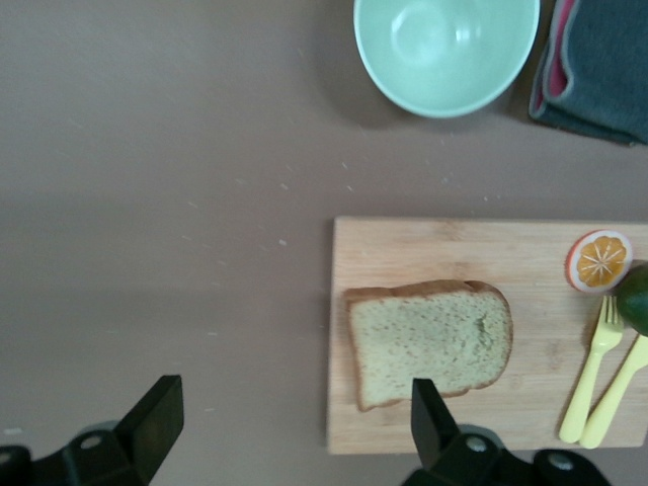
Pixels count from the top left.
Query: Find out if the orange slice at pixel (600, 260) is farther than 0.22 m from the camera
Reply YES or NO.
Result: YES
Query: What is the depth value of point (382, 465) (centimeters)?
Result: 41.0 cm
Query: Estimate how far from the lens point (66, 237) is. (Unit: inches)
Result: 12.9 in
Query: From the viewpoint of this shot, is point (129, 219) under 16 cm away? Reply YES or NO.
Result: NO
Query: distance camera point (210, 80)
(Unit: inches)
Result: 11.8 in
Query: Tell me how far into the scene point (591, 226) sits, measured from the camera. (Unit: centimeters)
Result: 33.5 cm
